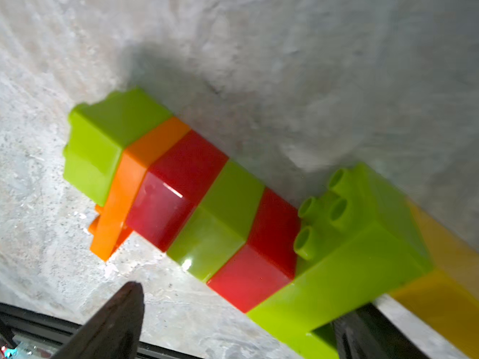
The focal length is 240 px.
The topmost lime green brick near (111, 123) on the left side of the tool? yep
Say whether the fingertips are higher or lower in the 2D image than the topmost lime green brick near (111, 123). lower
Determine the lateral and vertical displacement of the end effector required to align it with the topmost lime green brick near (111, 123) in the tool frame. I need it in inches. 1.6 in to the left, 2.4 in up
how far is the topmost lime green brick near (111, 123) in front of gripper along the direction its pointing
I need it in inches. 0.6 in
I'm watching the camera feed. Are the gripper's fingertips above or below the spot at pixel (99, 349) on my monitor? above
